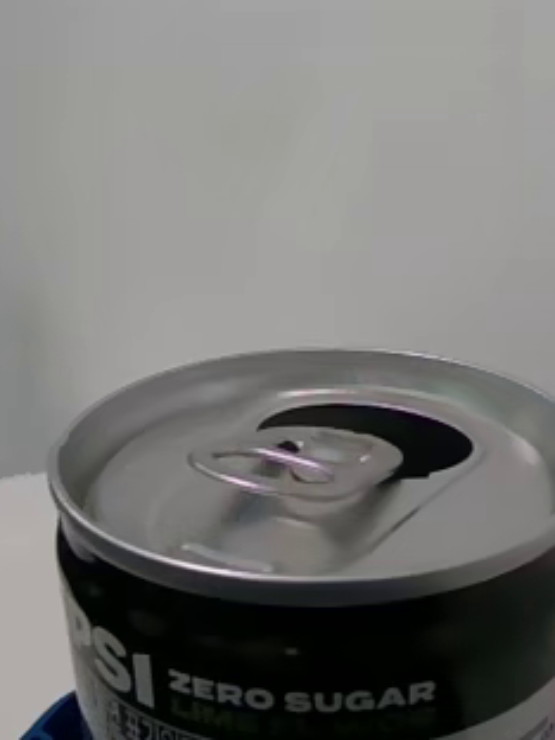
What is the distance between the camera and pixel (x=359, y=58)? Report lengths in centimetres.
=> Depth: 50.0 cm.
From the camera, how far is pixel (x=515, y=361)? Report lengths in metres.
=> 0.438 m from the camera.
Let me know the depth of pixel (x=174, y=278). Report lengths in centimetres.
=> Approximately 74.2 cm.
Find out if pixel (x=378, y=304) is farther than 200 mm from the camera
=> yes
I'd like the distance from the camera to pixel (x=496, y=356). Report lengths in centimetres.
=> 44.9 cm from the camera.
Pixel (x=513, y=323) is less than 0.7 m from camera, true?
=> yes
